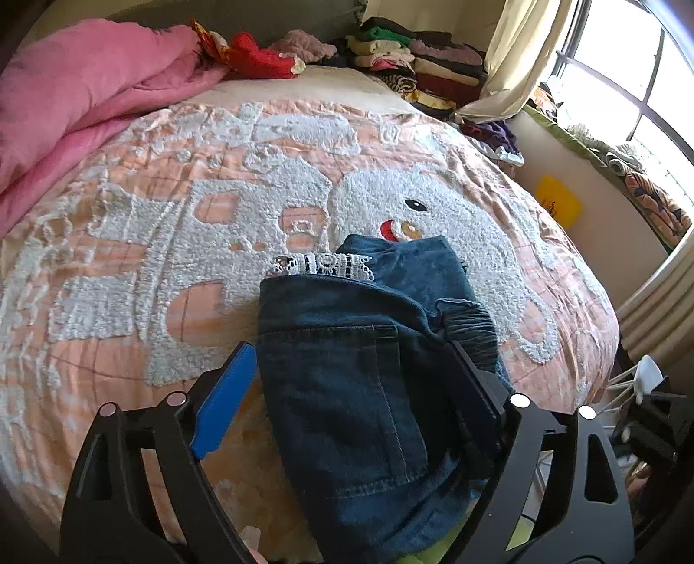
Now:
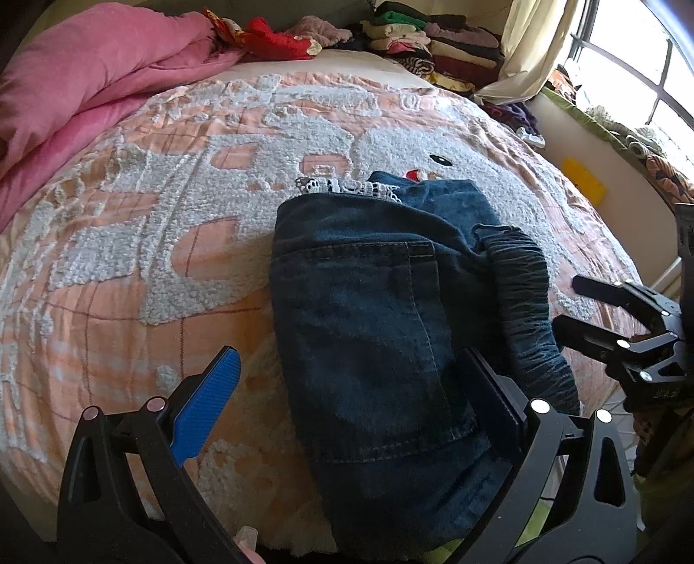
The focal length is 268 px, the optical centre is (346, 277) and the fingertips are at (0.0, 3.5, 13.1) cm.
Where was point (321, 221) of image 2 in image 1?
[299, 305]
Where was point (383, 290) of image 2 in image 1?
[353, 367]
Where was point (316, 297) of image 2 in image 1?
[297, 375]
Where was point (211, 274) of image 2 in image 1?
[204, 341]
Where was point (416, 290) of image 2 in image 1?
[381, 367]
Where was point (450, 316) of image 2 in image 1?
[410, 387]
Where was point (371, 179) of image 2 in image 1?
[345, 244]
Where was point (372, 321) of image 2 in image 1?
[343, 396]
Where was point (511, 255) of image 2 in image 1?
[465, 336]
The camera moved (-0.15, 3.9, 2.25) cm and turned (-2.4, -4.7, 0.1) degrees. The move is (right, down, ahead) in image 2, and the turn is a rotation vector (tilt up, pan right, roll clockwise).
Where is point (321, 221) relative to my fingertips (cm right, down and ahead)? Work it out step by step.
Match in image 1: (299, 305)
Lens distortion: small
Corrected for the turn = (299, 305) rotated by (2.4, 4.7, -0.1) degrees = (322, 294)
Shift in y = 294 − 221 = 73 px
Pixels from centre = 294 − 277 = 17 px
Depth = (focal length × move down − pixels from centre × move ahead) ÷ shift = (268 × 3.9 − 17 × 2.25) ÷ 73 = (1045.2 − 38.25) ÷ 73 = 1006.95 ÷ 73 = 13.8 cm
Right of the camera = (x − centre x) × depth ÷ focal length = (321 − 346) × 13.8 ÷ 268 = -1.3 cm
Down from the camera = (y − centre y) × depth ÷ focal length = (221 − 277) × 13.8 ÷ 268 = -2.9 cm
From the fingertips = (right, down, depth) − fingertips = (-1.3, -2.9, 13.8) − (0.0, 3.5, 13.1) = (-1.3, -6.4, 0.7) cm
Between the fingers? no
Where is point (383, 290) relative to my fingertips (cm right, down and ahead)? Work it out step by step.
Match in image 1: (353, 367)
Lens distortion: too large to triangulate
Depth by eye ≈ 12.0 cm
Right of the camera = (x − centre x) × depth ÷ focal length = (383 − 346) × 12.0 ÷ 268 = 1.7 cm
Down from the camera = (y − centre y) × depth ÷ focal length = (290 − 277) × 12.0 ÷ 268 = 0.6 cm
From the fingertips = (right, down, depth) − fingertips = (1.7, 0.6, 12.0) − (0.0, 3.5, 13.1) = (1.7, -2.9, -1.1) cm
Between the fingers? no
